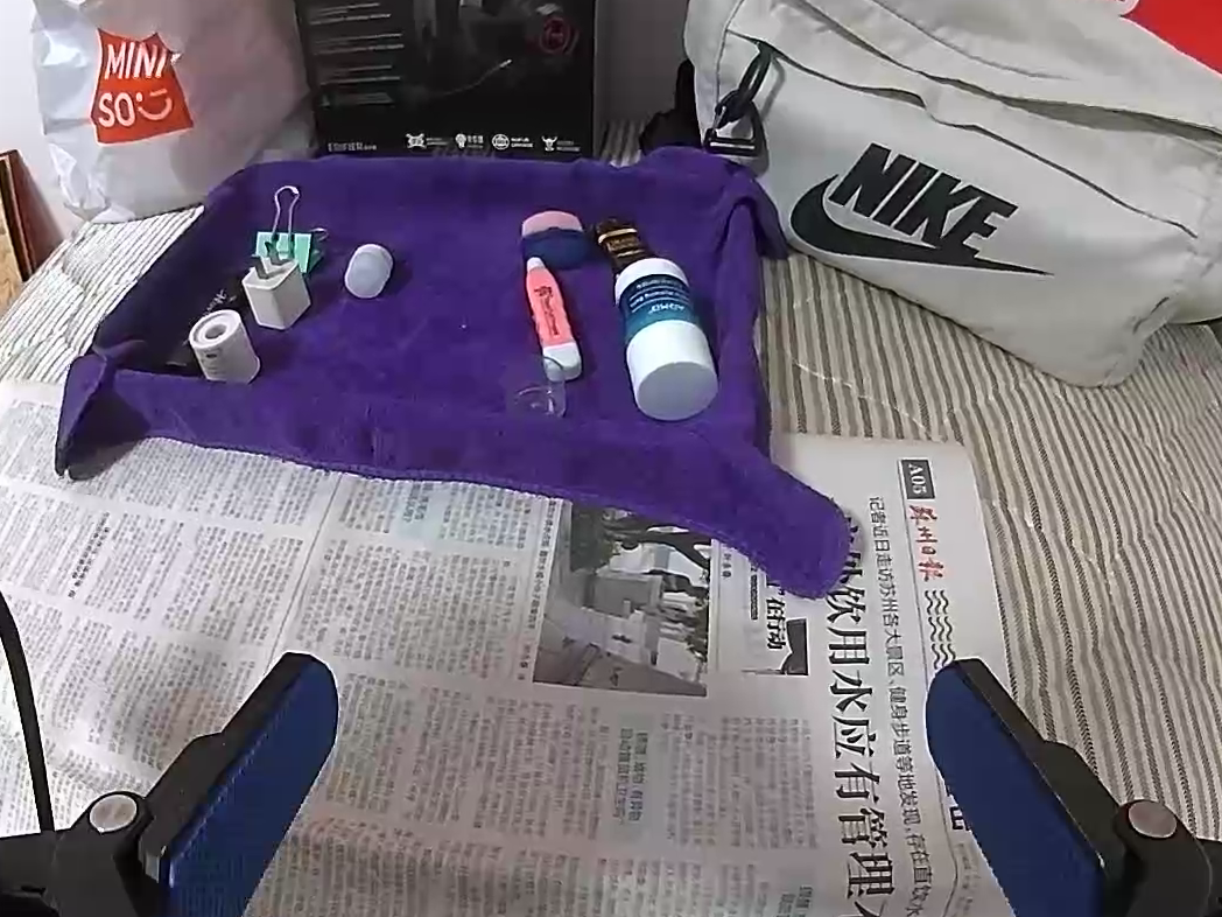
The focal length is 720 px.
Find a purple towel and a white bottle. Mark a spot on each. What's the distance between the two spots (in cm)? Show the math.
Purple towel: at (407, 352), depth ≈ 33.7 cm
White bottle: at (666, 347), depth ≈ 29.3 cm
Difference in the image plane ≈ 12.4 cm
Depth difference = 33.7 - 29.3 = 4.4 cm
Distance = √(difference in the image plane² + depth difference²) = √(12.4² + 4.4²) = 13.2 cm
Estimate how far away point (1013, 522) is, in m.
0.289
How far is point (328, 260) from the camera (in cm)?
38.9
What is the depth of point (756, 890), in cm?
18.9
